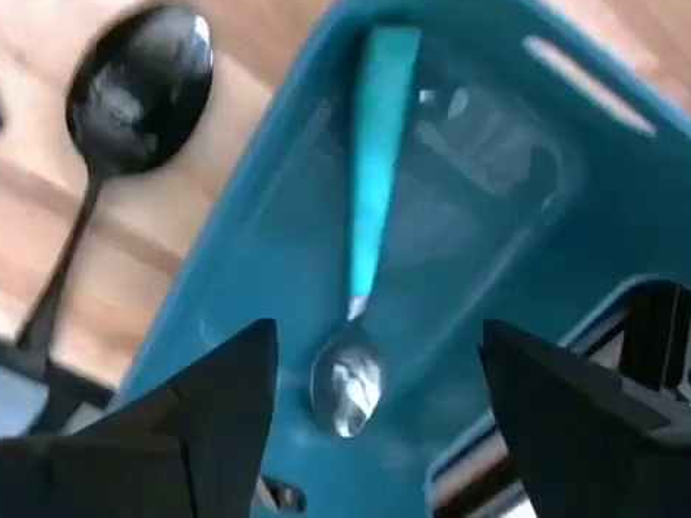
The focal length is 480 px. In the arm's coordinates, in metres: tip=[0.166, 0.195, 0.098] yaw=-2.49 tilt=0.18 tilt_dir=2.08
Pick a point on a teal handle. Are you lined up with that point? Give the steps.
Teal handle: at (391, 47)
Spot straight below the gripper: (373, 188)
Offset right in the image ≈ 0.004 m
Offset up in the image ≈ 0.051 m
Image right, in the arm's axes = (cos(yaw), sin(yaw)) = (cos(-2.49), sin(-2.49)) = (-0.795, -0.606)
Image up, in the arm's axes = (-sin(yaw), cos(yaw)) = (0.606, -0.795)
Move = offset right × image right + offset up × image up = 0.004 × (-0.795, -0.606) + 0.051 × (0.606, -0.795) = (0.028, -0.043) m
Target = tip + move = (0.166, 0.195) + (0.028, -0.043) = (0.194, 0.152) m
Distance to move = √(0.028² + (-0.043)²) = 0.051 m
Lined up (within 0.02 m)? 0.051 ≥ 0.02, so no
